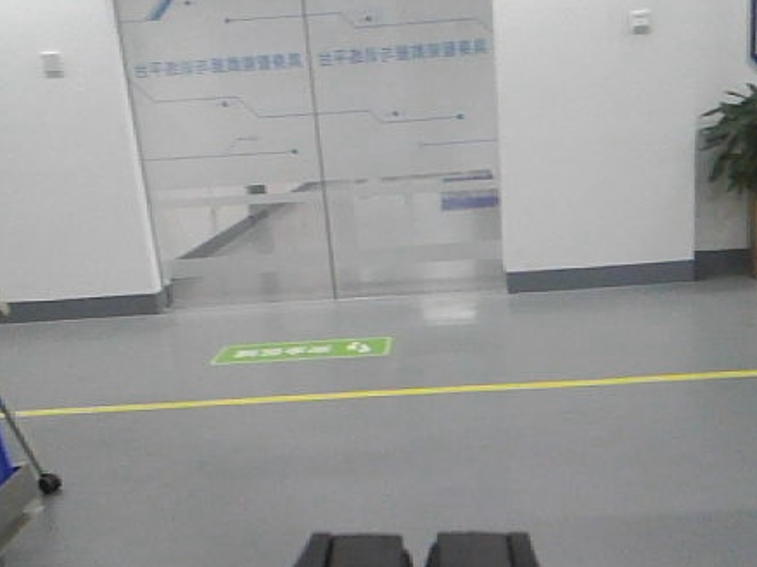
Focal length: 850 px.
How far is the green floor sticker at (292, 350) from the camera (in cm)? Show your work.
True span ≈ 73.3 cm
Edge pixels: (216, 354), (390, 346)
Span in pixels = sqrt((390 - 216)^2 + (354 - 346)^2) = 174 px
Distance = focal length * true span / span in pixels = 850 * 73.3 / 174 = 358.1 cm
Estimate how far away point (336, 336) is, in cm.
374.9
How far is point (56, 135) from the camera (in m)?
4.09
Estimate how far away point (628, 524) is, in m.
1.99
